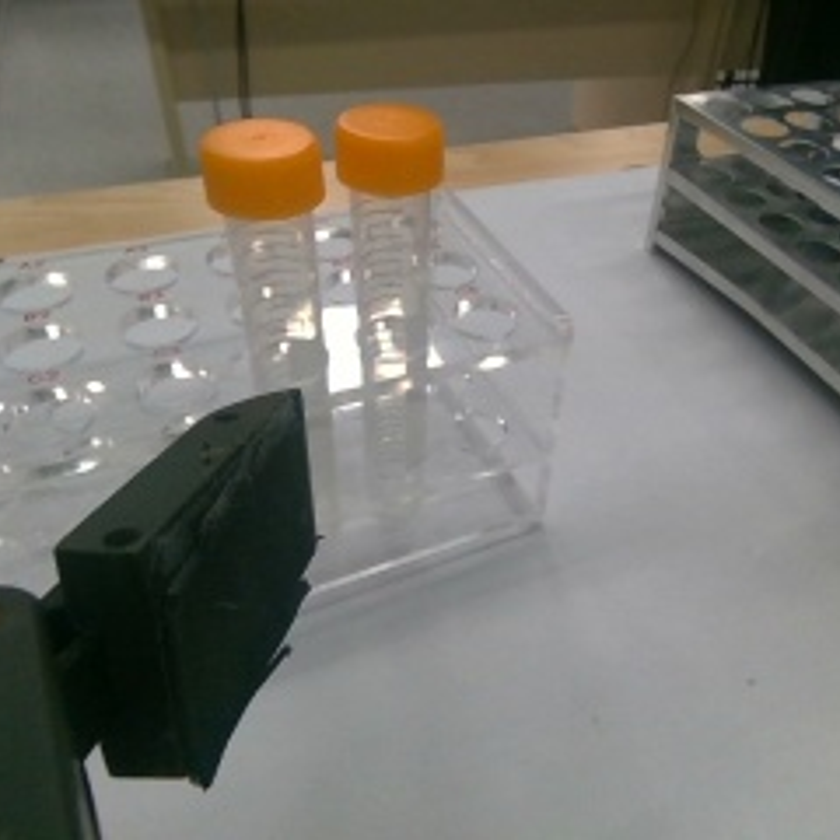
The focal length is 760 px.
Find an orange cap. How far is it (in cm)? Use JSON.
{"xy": [260, 152], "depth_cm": 13.1}
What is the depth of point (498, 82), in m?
1.565
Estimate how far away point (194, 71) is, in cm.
132.8
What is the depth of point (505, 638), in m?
0.202
